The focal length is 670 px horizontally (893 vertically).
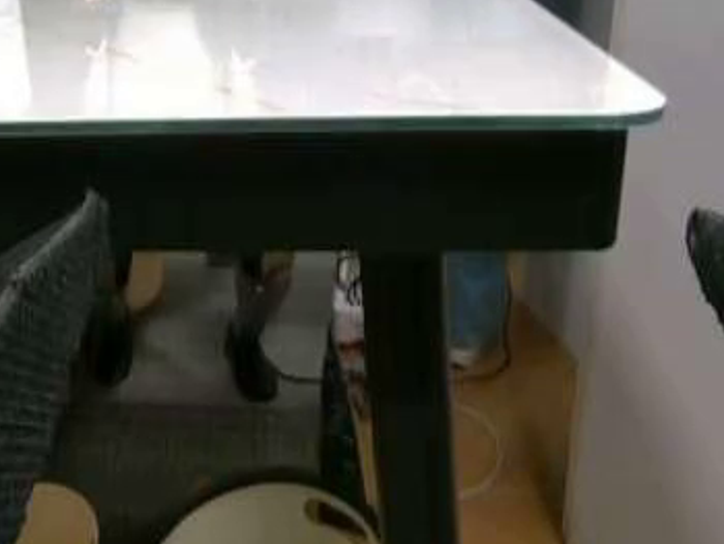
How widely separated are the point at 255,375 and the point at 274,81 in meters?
1.12

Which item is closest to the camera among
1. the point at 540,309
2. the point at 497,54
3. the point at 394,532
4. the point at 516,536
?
the point at 497,54

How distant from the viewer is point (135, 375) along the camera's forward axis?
4.596ft

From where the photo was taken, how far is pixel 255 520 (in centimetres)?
67.2

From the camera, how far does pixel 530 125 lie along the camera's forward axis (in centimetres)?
24.8

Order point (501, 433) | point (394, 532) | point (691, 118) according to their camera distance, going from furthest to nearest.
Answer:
point (501, 433)
point (691, 118)
point (394, 532)

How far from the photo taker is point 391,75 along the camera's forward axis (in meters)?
0.30

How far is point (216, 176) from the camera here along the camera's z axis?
0.26 m

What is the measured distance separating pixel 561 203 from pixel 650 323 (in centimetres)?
77.1

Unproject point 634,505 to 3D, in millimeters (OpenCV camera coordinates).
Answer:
(407, 262, 1045)

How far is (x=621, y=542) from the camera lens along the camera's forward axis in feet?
3.55

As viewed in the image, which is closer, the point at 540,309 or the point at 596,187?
the point at 596,187

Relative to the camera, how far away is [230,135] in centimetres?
24.9

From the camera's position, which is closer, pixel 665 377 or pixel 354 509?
pixel 354 509

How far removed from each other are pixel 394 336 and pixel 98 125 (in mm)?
171

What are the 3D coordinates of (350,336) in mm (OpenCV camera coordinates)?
(-30, 117, 1670)

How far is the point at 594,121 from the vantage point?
24.8cm

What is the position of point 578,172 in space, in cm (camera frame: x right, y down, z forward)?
(8.2, -2.9, 25.8)

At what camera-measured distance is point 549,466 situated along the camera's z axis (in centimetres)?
138.5

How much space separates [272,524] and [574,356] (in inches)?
45.75

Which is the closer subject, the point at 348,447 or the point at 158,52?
the point at 158,52

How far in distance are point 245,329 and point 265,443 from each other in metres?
0.18

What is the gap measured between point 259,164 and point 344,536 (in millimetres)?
462
